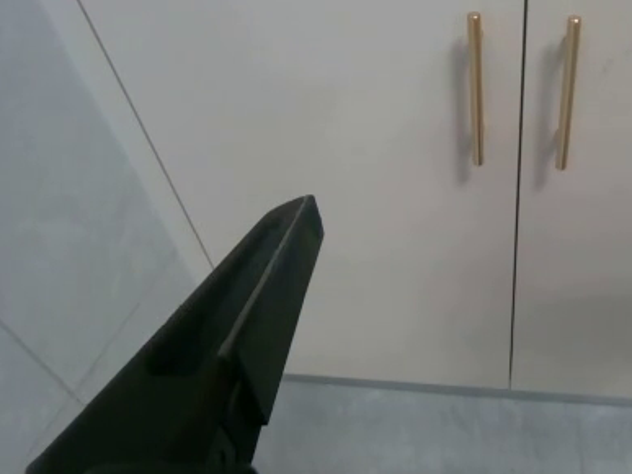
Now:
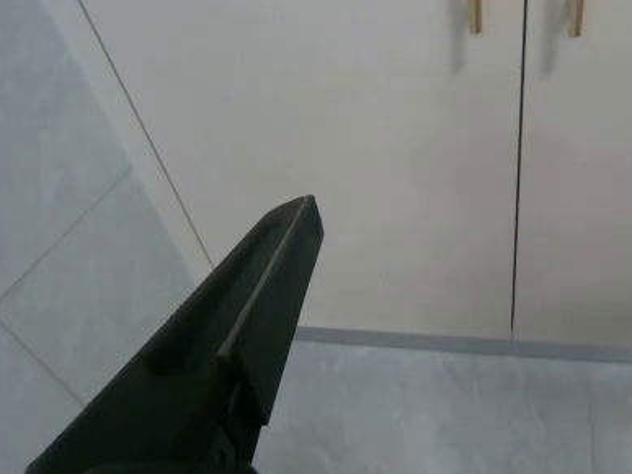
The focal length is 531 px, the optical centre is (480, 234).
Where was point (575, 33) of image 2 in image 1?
[562, 165]
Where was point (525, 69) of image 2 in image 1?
[520, 184]
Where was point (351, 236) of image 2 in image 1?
[368, 305]
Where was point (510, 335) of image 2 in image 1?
[508, 385]
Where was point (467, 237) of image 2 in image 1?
[470, 308]
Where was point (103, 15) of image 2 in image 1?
[158, 136]
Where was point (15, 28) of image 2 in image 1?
[87, 153]
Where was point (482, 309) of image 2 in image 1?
[483, 364]
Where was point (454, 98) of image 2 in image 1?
[459, 204]
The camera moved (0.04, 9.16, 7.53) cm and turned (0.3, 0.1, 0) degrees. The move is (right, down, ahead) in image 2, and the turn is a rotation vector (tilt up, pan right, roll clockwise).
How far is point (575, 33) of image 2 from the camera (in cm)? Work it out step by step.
In image 1: (562, 165)
Lens distortion: small
Corrected for the turn = (562, 165) rotated by (-0.3, -0.1, 0) degrees = (561, 168)
Shift in y = 168 - 33 = 135 px
Pixels from centre = 168 - 234 = -66 px
Depth = (focal length × move down - pixels from centre × move ahead) / shift = (531 × 9.16 - (-66) × 7.53) / 135 = (4863.96 - (-496.98)) / 135 = 5360.94 / 135 = 39.7 cm
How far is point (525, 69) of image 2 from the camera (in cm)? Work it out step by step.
In image 1: (520, 184)
Lens distortion: small
Corrected for the turn = (520, 184) rotated by (-0.3, -0.1, 0) degrees = (519, 187)
Shift in y = 187 - 69 = 118 px
Pixels from centre = 187 - 234 = -47 px
Depth = (focal length × move down - pixels from centre × move ahead) / shift = (531 × 9.16 - (-47) × 7.53) / 118 = (4863.96 - (-353.91)) / 118 = 5217.87 / 118 = 44.2 cm
